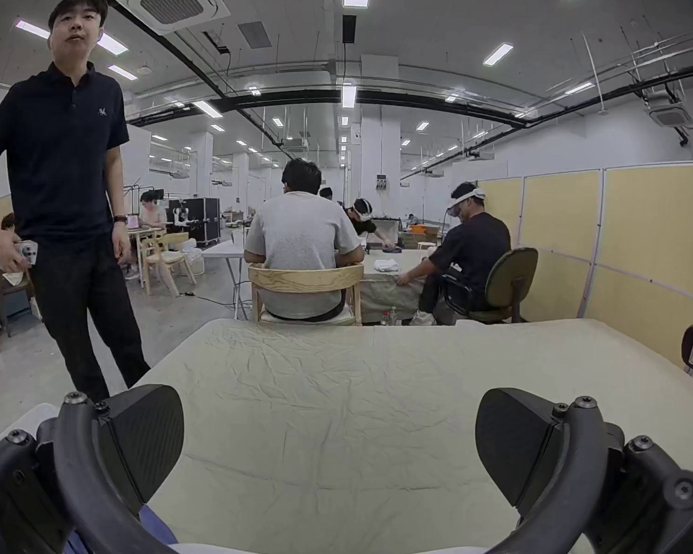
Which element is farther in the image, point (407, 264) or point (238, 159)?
point (238, 159)

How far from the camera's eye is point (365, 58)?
17.389 ft

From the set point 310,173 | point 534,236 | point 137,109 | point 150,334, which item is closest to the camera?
point 310,173

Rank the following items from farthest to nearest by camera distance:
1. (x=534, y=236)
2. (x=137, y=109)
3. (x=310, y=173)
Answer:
1. (x=137, y=109)
2. (x=534, y=236)
3. (x=310, y=173)

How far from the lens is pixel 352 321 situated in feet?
4.265

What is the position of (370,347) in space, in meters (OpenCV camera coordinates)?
(0.087, 0.251, 0.913)

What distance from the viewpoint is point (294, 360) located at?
81.6cm

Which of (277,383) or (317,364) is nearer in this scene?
(277,383)

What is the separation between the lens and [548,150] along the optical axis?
5.450m

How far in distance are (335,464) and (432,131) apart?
28.697ft

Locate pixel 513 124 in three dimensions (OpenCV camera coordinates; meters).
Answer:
(4.608, -4.000, 5.425)

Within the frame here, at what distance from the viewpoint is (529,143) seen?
6.163 m

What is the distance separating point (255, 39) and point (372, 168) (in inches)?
174.94

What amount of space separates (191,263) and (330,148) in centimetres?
555.3

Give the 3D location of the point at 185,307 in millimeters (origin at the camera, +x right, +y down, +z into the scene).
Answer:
(-1610, 330, 2329)

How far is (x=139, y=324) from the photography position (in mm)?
1832

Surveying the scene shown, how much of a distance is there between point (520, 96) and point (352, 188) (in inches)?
247.96

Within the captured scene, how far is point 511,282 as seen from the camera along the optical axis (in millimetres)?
1370

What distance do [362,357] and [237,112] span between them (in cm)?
792.5

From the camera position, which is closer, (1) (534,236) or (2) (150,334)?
(2) (150,334)

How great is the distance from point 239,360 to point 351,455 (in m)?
0.481

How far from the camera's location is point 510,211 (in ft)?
7.789

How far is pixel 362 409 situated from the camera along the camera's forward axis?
0.606m
